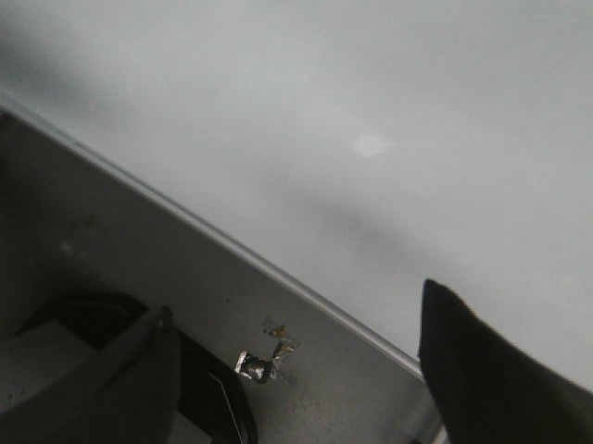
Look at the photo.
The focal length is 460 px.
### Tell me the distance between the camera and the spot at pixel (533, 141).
240mm

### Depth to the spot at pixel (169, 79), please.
338mm

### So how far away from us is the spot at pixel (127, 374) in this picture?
84mm

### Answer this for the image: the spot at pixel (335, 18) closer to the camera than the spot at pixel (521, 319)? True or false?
true

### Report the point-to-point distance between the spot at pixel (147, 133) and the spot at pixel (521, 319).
320mm

